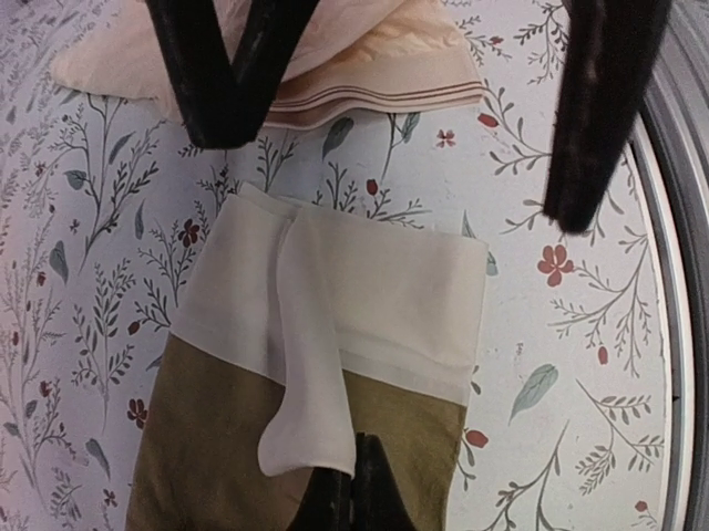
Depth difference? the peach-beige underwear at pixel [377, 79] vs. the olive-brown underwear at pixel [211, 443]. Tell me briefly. Approximately 25 mm.
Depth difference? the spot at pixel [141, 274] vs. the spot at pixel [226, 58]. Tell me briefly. Approximately 119 mm.
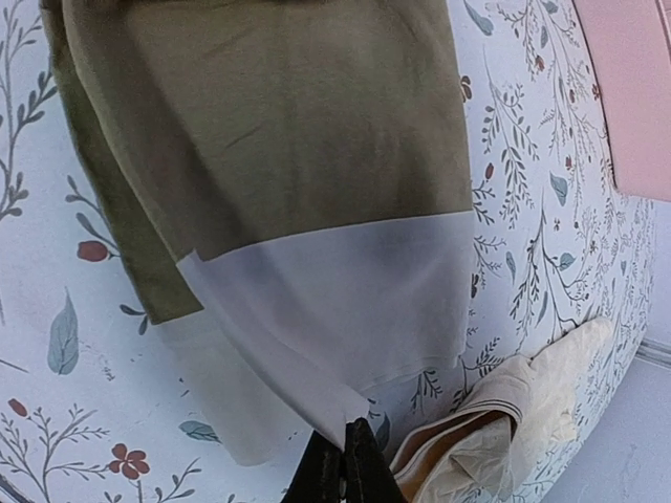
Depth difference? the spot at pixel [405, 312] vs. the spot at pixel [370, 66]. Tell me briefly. Approximately 27 mm.
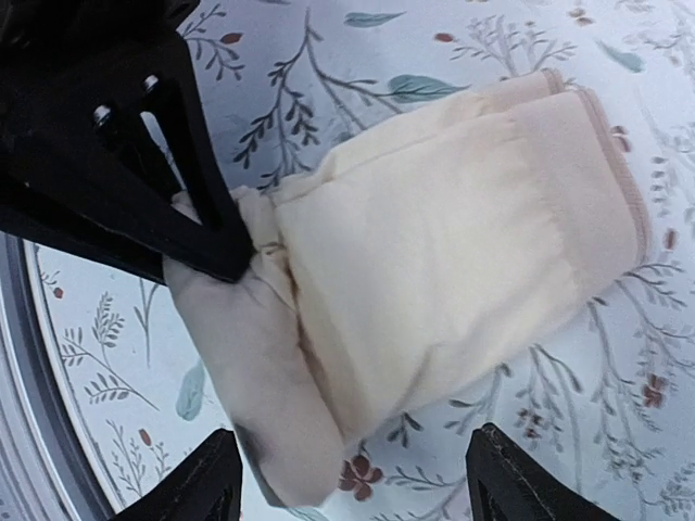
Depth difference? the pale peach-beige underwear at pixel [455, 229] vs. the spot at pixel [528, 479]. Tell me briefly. Approximately 42 mm.
